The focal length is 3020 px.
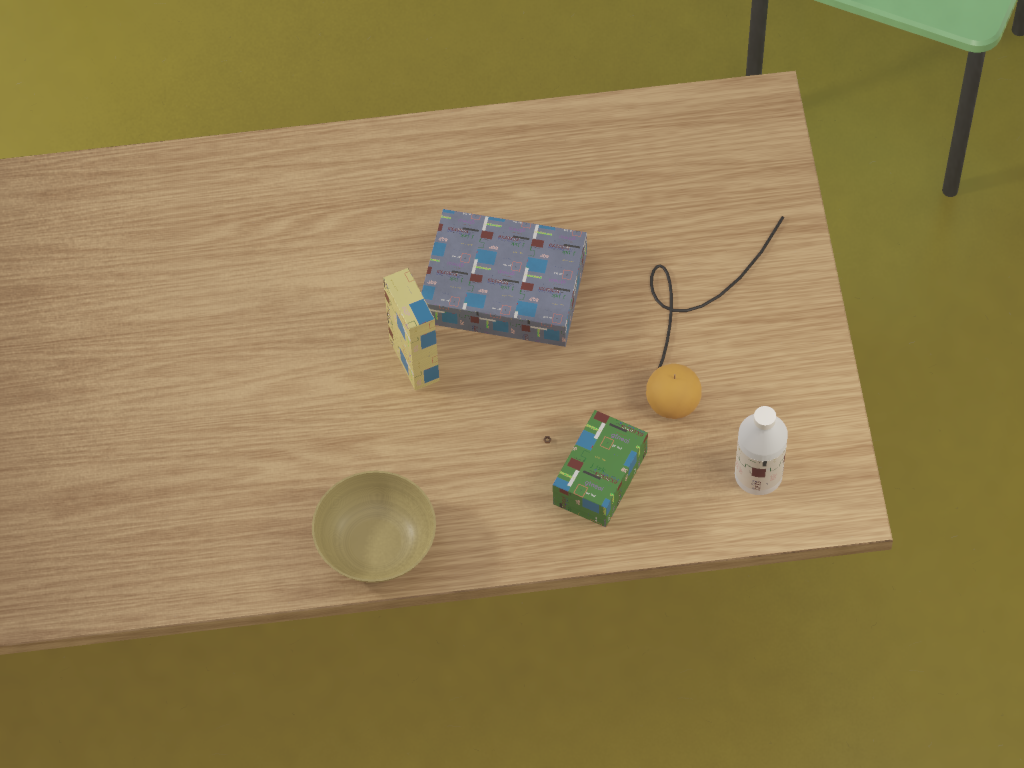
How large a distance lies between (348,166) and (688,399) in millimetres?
666

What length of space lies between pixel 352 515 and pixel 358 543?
1.68 inches

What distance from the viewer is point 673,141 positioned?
4548 mm

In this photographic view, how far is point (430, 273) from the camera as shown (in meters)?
4.372

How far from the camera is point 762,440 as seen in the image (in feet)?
13.563

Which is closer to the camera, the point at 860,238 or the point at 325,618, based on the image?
the point at 325,618

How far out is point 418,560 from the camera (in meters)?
4.160

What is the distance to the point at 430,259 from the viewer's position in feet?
14.381

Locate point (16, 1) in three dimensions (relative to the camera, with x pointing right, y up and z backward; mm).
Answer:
(-917, 708, -5586)

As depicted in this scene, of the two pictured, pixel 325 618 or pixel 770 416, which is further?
pixel 325 618

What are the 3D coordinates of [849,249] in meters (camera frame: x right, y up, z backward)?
(0.591, 0.236, -5.283)

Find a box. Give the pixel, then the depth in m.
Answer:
[411,328], 4.192 m

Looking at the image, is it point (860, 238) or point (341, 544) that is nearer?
point (341, 544)

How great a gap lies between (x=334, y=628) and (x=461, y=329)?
0.760 metres

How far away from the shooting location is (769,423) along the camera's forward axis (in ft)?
13.487

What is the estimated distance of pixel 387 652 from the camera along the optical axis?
491.6 centimetres

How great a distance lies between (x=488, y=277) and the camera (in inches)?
171.90

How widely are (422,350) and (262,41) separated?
1.439 metres
